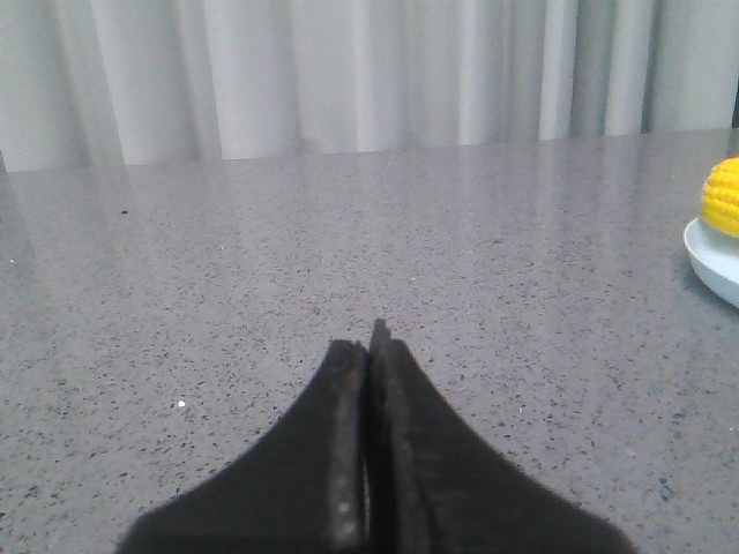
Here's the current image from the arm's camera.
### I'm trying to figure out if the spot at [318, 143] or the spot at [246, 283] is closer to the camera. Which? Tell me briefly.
The spot at [246, 283] is closer to the camera.

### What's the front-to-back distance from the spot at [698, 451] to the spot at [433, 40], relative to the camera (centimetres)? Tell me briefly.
Something like 49.0 centimeters.

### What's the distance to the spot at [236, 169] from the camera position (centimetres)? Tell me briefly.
I'd estimate 69.5 centimeters.

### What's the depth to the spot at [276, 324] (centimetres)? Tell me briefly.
Maybe 32.6 centimeters.

